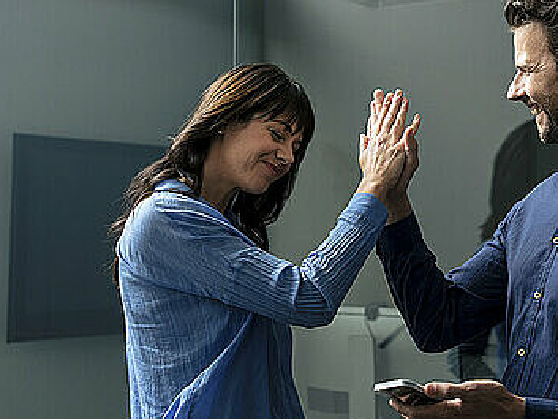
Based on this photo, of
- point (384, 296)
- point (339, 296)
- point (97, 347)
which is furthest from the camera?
point (97, 347)

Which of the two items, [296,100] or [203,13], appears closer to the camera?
[296,100]

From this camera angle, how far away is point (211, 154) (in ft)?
7.41

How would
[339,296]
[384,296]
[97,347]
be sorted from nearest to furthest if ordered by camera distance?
[339,296] → [384,296] → [97,347]

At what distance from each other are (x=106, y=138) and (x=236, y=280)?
1777 millimetres

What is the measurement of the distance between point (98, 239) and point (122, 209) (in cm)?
13

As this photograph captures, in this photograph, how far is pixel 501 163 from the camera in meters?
2.83

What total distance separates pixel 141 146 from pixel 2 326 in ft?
2.50

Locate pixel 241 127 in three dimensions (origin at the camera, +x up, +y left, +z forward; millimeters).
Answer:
(155, 71, 2227)

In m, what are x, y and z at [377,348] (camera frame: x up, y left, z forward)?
(-0.36, -0.26, 3.08)

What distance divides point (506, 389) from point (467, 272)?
0.41m

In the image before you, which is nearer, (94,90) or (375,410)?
(375,410)

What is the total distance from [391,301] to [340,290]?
1022 mm

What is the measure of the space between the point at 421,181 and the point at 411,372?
1.60ft

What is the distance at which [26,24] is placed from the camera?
388cm

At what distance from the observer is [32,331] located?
12.5ft

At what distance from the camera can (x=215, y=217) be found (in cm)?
210

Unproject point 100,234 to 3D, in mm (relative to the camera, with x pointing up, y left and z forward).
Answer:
(-80, 565, 3770)

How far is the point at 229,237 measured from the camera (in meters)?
2.08

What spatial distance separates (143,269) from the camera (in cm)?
212

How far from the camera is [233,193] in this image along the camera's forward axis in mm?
2297

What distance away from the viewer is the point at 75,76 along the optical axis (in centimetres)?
379

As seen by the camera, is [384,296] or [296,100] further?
[384,296]
